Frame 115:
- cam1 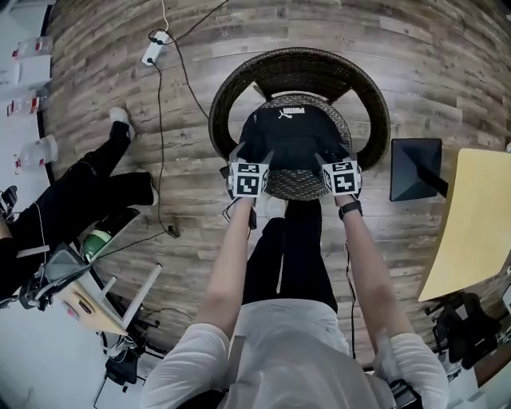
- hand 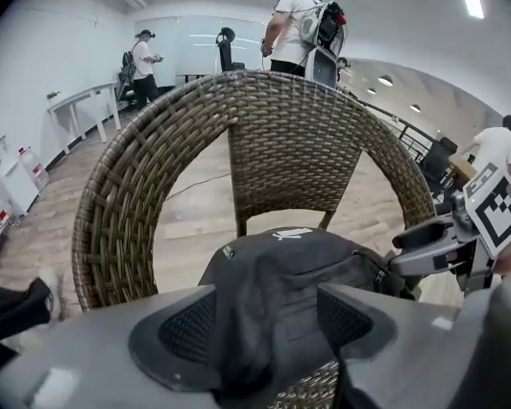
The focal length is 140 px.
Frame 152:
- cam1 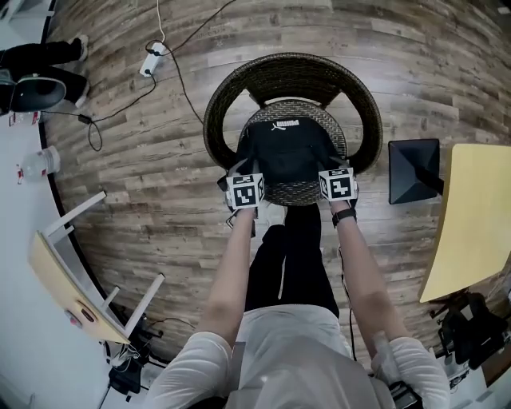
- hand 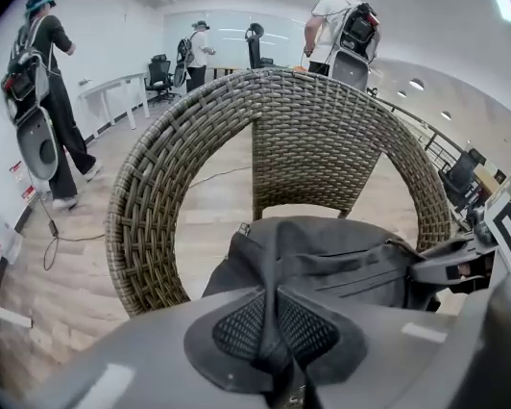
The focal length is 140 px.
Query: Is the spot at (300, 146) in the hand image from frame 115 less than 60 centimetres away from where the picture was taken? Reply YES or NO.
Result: YES.
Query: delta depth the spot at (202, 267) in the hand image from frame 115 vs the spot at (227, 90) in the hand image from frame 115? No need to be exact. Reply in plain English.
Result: By about 55 centimetres.
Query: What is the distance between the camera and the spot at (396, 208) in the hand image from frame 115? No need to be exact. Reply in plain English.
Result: Maybe 124 centimetres.
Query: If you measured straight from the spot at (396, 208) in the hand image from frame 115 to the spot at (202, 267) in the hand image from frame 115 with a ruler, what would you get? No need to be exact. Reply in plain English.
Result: Looks like 203 centimetres.
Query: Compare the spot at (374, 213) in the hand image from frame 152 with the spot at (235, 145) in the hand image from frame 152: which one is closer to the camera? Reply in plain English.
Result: The spot at (374, 213) in the hand image from frame 152 is nearer.
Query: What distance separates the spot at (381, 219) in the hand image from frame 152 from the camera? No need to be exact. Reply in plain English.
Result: About 97 centimetres from the camera.
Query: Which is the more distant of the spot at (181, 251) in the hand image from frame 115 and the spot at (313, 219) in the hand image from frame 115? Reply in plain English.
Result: The spot at (313, 219) in the hand image from frame 115 is further.
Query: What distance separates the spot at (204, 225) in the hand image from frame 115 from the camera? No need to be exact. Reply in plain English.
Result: It's roughly 89 centimetres from the lens.
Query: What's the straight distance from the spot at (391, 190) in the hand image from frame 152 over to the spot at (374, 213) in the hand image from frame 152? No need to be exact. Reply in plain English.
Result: Looks like 71 centimetres.
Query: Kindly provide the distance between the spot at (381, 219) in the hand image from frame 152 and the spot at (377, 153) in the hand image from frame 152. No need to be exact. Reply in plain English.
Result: approx 112 centimetres
